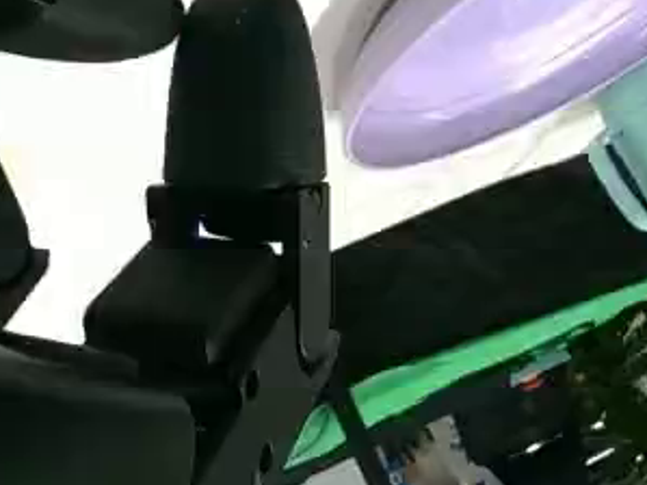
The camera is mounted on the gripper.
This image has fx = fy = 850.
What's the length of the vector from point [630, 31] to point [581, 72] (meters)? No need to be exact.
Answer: 0.03
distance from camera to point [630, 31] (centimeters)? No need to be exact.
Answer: 39
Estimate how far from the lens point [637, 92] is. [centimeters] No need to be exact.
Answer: 53
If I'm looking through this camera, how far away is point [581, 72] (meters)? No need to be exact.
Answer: 0.41
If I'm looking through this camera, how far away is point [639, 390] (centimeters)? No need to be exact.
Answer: 420
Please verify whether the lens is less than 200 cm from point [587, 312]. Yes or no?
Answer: Yes.
